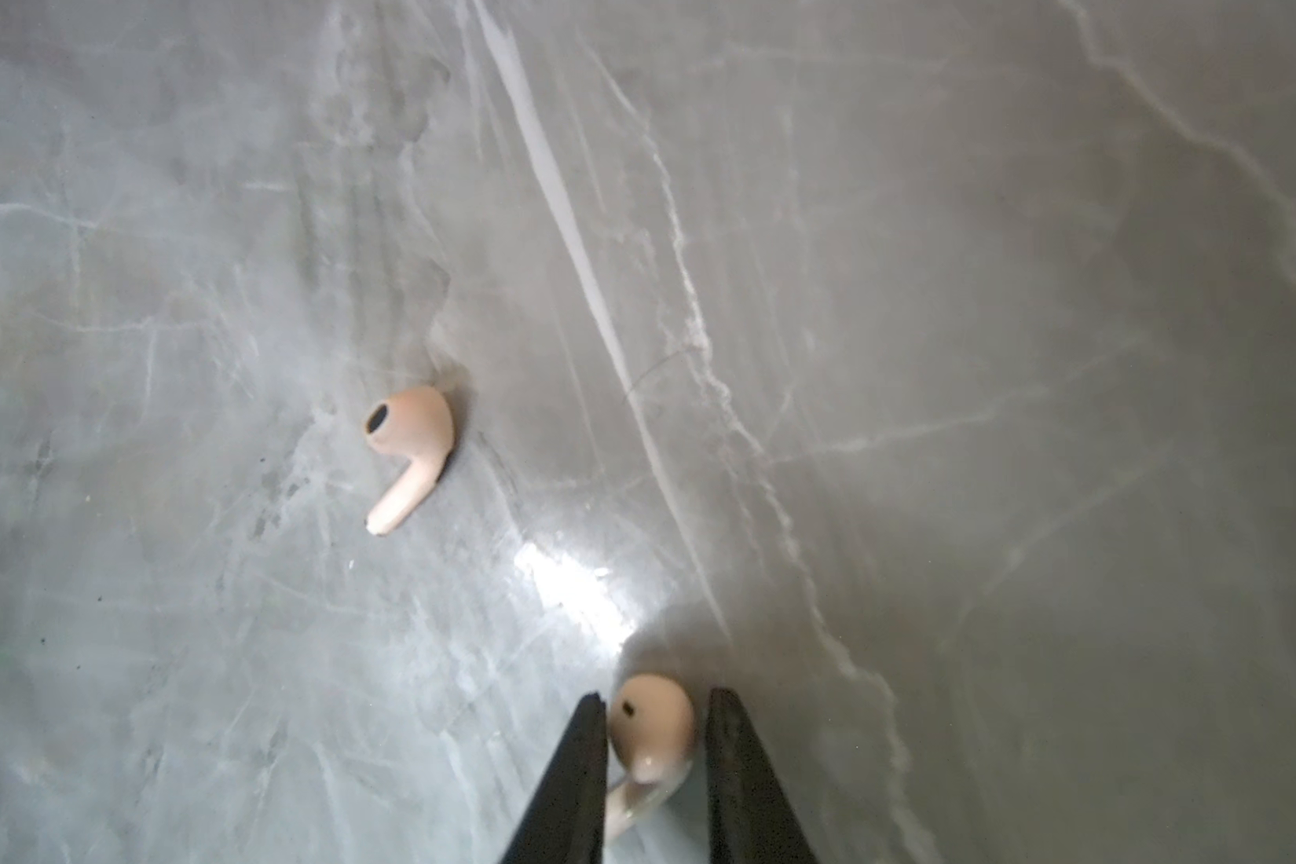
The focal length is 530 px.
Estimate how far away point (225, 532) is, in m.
0.131
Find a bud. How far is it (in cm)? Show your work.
Pixel: (652, 734)
Edge pixels: (651, 809), (655, 673)
Apparent size = √((655 - 651)² + (809 - 673)²) = 136 px
True size ≈ 2.4 cm
Distance from the camera = focal length · true size / apparent size = 530 · 2.4 / 136 = 9.4 cm
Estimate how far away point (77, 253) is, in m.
0.145
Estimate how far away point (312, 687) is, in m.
0.124
